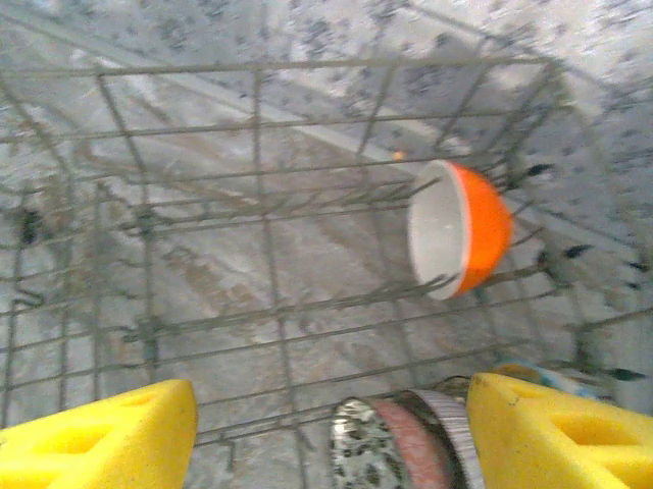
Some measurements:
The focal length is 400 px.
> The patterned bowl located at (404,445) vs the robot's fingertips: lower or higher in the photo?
lower
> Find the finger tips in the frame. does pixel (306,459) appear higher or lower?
lower
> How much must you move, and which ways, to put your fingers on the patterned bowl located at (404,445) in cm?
right 4.7, down 14.8, forward 10.1
